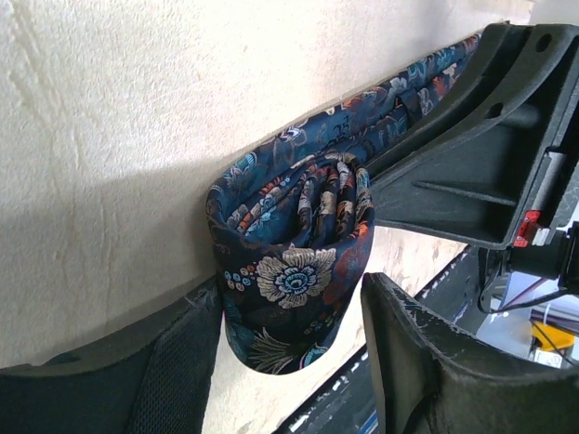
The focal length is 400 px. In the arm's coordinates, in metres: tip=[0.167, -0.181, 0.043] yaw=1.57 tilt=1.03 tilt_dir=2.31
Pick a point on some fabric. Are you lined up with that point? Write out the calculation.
Fabric: pixel (290, 205)
Going straight down, the gripper lands at: (301, 282)
Gap right in the picture ≈ 0.013 m (measured in the arm's xy plane; from this camera angle, the point appears left of the landing spot)
Gap up in the picture ≈ 0.025 m
Picture right, in the arm's axes = (cos(yaw), sin(yaw)) = (cos(1.57), sin(1.57)) = (0.001, 1.000)
Picture up, in the arm's axes = (-sin(yaw), cos(yaw)) = (-1.000, 0.001)
Move = gap right * picture right + gap up * picture up = 0.013 * (0.001, 1.000) + 0.025 * (-1.000, 0.001) = (-0.025, 0.013) m
New position = tip + move = (0.167, -0.181) + (-0.025, 0.013) = (0.142, -0.168) m
Length of the move = sqrt((-0.025)^2 + 0.013^2) = 0.028 m
Lined up (within 0.02 m)? 0.028 >= 0.02, so no
